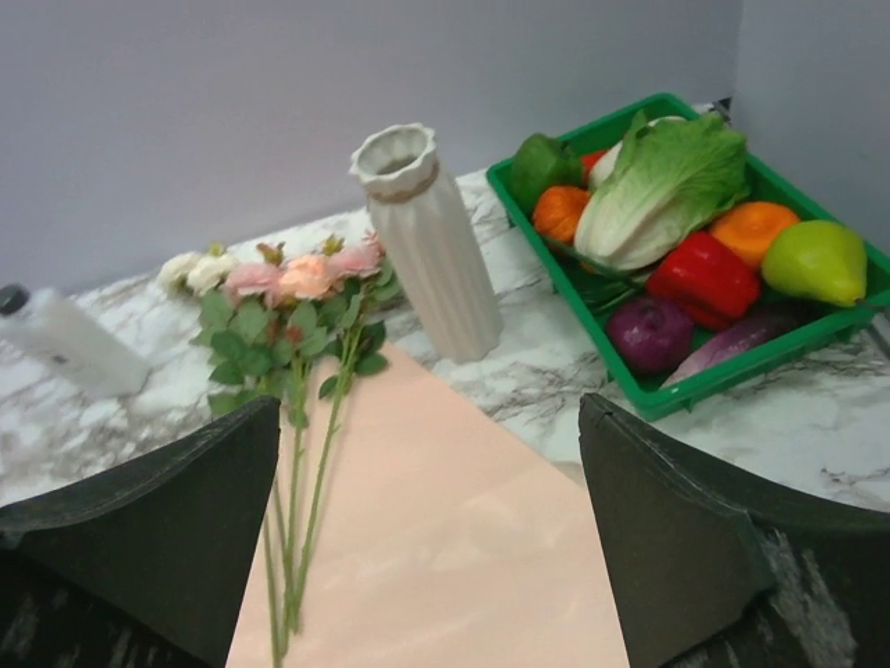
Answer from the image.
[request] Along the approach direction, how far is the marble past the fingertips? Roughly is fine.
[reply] ~15 centimeters
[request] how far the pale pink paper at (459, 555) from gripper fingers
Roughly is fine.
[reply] ~35 centimeters
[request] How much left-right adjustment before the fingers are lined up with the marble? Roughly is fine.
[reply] Right 30 centimeters
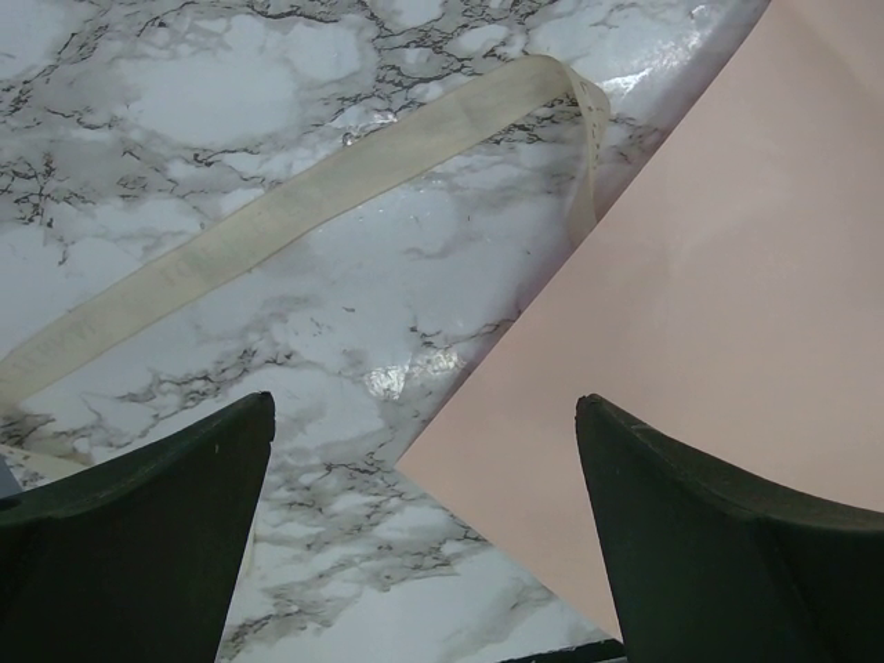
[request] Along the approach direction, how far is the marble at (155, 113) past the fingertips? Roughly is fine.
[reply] ~15 centimeters
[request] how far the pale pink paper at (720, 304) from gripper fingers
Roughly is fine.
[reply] ~18 centimeters
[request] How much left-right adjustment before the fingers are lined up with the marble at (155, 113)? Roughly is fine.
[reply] Left 13 centimeters
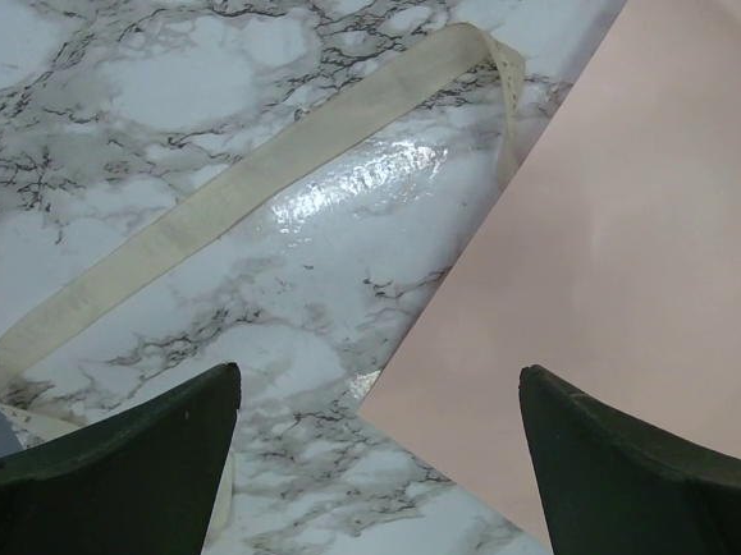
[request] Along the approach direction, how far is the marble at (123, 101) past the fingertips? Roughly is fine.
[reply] ~17 centimeters
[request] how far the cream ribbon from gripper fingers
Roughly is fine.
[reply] ~17 centimeters
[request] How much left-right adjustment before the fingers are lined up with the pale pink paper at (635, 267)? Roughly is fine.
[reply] Right 13 centimeters
